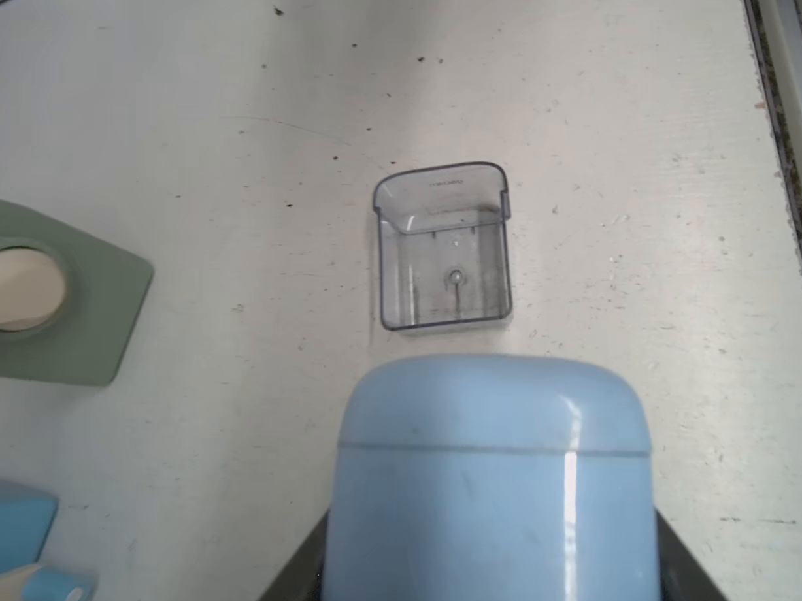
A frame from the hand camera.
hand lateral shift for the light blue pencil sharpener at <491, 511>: 3 mm right
